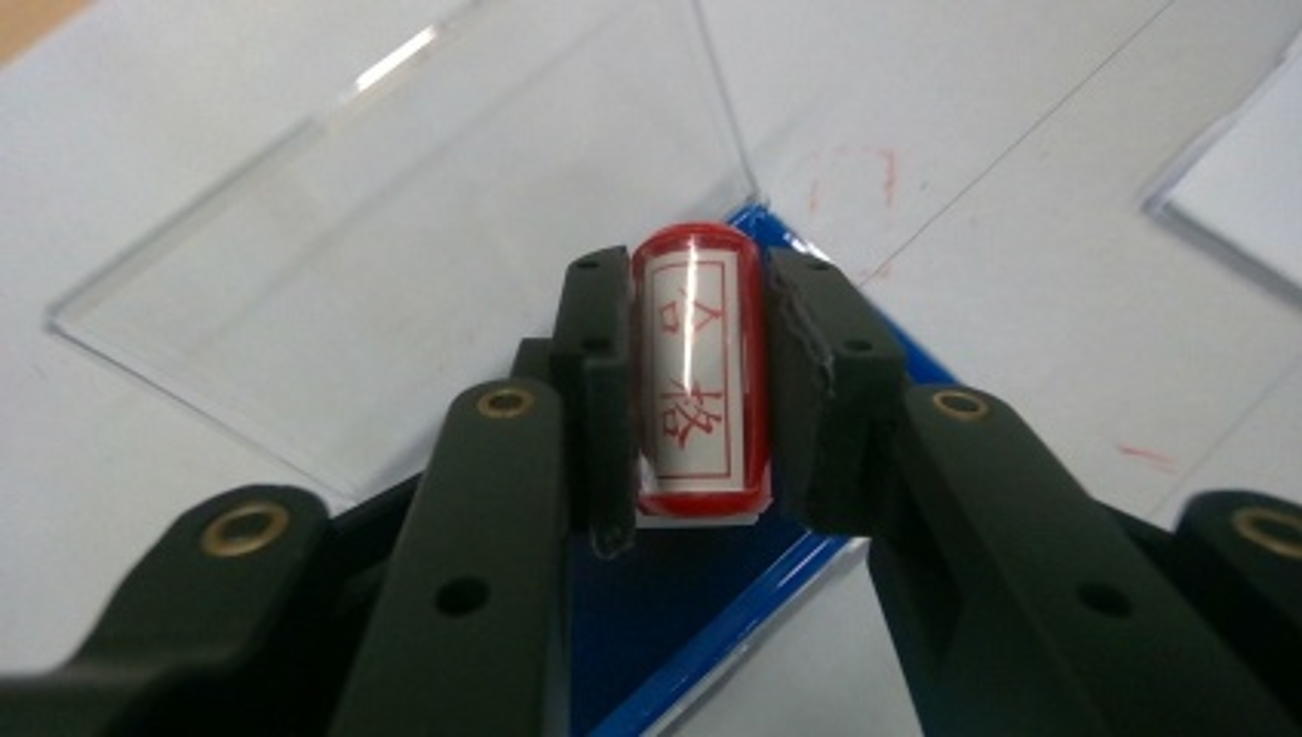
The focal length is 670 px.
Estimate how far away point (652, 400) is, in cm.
10.4
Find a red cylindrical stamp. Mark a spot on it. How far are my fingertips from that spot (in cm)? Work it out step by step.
Where the fingertips would meet: pixel (680, 339), depth ≈ 10.8 cm
Red cylindrical stamp: pixel (698, 274), depth ≈ 10.7 cm
Forward = object depth - fingertip depth = 10.7 - 10.8 = -0.1 cm
Right of the fingertips ≈ 0.3 cm
Down from the fingertips ≈ -1.0 cm
Total distance = √(forward² + right² + down²) = √((-0.1)² + 0.3² + (-1.0)²) = 1.0 cm
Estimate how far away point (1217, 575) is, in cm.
6.0
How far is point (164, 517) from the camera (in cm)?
19.6
